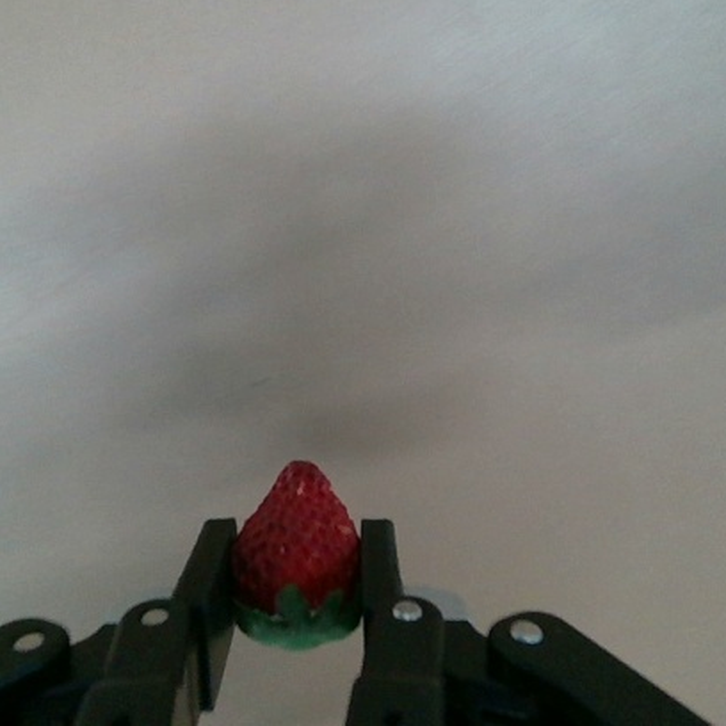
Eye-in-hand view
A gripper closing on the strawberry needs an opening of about 26 millimetres.
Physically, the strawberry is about 39 millimetres in length.
